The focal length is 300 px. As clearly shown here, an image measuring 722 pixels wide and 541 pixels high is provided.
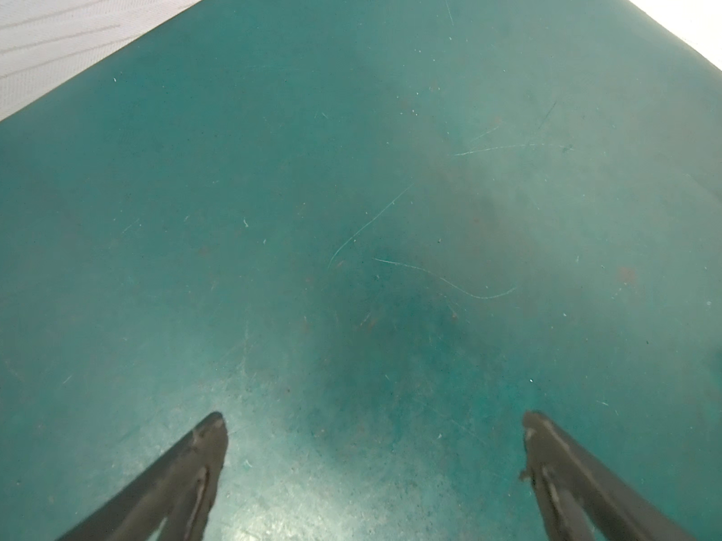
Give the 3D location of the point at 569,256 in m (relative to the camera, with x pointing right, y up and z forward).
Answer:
(0.165, 0.011, 0.232)

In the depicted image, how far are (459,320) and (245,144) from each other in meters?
0.197

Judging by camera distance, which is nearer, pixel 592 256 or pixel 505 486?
pixel 505 486

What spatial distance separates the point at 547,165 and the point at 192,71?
0.299 meters

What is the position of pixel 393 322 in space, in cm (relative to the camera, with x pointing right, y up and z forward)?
(2.3, -3.2, 20.5)

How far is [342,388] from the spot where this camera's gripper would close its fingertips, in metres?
0.099

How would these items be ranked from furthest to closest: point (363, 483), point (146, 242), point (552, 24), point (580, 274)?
point (552, 24) → point (580, 274) → point (146, 242) → point (363, 483)

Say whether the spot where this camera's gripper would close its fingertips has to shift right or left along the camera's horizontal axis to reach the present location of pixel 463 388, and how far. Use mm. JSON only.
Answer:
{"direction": "right", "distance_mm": 64}

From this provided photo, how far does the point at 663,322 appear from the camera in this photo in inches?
8.85

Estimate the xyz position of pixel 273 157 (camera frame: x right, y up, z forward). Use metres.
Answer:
(-0.065, 0.079, 0.228)

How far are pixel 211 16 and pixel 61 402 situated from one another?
11.10 inches

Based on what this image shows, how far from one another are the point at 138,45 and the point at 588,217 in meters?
0.384

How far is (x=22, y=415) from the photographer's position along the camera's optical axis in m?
0.172

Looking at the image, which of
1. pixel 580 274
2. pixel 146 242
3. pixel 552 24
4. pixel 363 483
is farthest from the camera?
pixel 552 24

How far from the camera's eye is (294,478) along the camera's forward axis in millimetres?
177

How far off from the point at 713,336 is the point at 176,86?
45.5 cm

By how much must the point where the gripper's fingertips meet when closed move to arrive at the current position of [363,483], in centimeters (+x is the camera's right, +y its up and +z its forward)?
(-0.2, -6.7, 8.4)

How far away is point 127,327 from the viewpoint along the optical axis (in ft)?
0.618

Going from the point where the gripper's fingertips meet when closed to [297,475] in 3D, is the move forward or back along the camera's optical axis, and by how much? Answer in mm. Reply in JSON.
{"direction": "forward", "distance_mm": 82}

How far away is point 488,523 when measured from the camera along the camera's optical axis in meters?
0.180

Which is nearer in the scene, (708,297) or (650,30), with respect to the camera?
(708,297)

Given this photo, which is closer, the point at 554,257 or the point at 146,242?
the point at 146,242

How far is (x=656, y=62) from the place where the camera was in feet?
0.995

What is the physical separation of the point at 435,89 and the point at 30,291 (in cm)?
31.5

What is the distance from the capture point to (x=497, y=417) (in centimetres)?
19.5

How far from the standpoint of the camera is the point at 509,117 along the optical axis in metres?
0.262

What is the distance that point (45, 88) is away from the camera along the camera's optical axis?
22.3 centimetres
